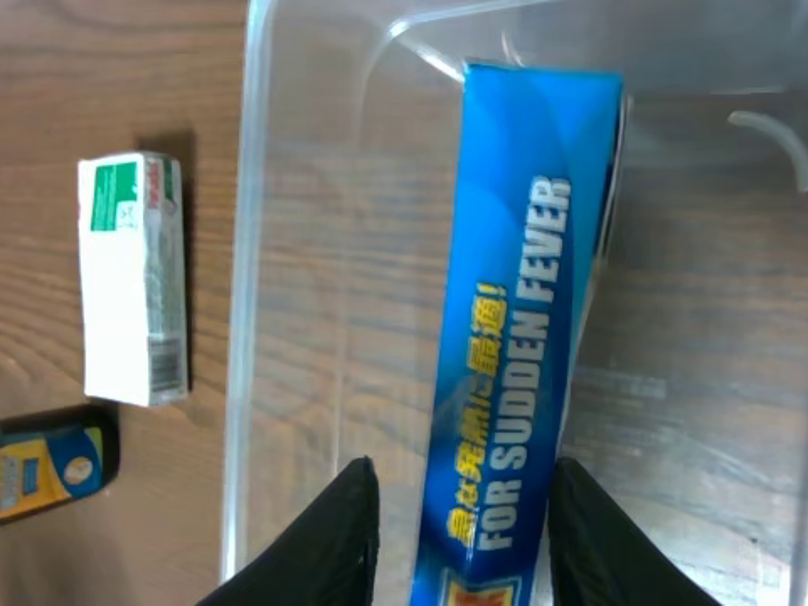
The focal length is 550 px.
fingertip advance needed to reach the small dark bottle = 140 millimetres
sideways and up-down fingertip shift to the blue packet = Right by 11 millimetres, up by 61 millimetres
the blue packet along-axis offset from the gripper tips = 8 millimetres
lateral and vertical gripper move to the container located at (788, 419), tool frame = Right by 96 millimetres, down by 27 millimetres
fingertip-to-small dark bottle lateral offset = Left by 217 millimetres
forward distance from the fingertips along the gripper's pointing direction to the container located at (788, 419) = 60 millimetres
